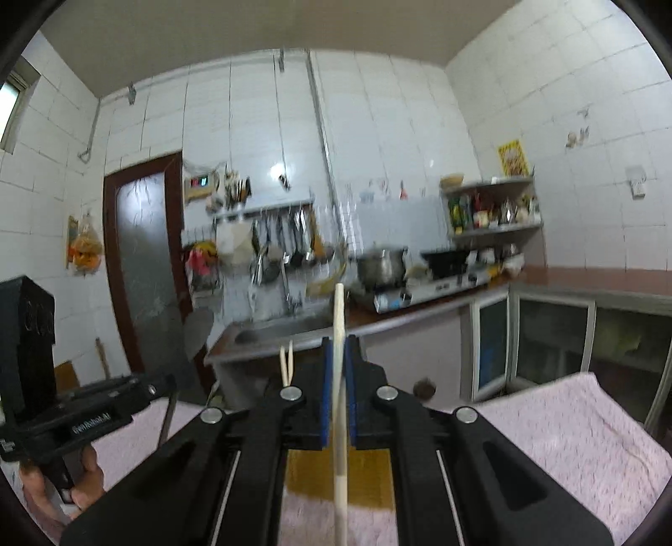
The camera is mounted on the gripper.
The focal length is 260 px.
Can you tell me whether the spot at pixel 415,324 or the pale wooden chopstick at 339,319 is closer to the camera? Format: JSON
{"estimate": "pale wooden chopstick at 339,319"}
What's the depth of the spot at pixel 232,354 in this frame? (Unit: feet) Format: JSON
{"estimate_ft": 2.9}
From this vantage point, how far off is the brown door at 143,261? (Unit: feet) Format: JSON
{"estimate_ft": 4.2}
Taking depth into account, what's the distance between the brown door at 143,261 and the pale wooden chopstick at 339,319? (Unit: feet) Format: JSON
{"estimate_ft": 5.5}
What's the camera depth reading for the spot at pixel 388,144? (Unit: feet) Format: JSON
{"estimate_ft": 5.4}
